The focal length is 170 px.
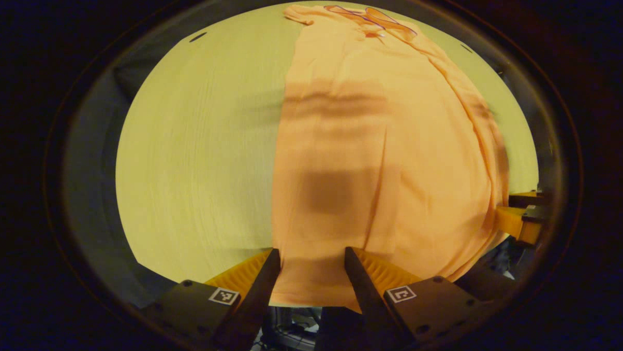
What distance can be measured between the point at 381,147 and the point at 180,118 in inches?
9.68

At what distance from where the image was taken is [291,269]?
13.4cm

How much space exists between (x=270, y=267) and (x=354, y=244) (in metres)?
0.08

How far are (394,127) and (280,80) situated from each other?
0.13m

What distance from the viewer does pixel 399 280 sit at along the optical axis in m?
0.07

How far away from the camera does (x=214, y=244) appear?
0.14m

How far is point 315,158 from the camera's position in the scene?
0.461ft

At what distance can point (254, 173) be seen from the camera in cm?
14.4

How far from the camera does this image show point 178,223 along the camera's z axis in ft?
0.47

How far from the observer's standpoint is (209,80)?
16.4 cm

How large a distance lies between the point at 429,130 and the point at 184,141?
0.915 feet

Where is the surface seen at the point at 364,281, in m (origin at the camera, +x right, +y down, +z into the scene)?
(0.033, 0.075, 0.080)

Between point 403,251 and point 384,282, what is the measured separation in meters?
0.07

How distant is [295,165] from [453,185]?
17.2 cm

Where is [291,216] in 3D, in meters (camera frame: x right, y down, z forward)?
(-0.017, 0.040, 0.138)

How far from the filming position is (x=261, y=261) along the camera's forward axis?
0.11 meters

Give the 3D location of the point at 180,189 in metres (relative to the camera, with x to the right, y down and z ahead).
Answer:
(-0.151, 0.016, 0.148)

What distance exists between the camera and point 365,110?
14.2 centimetres
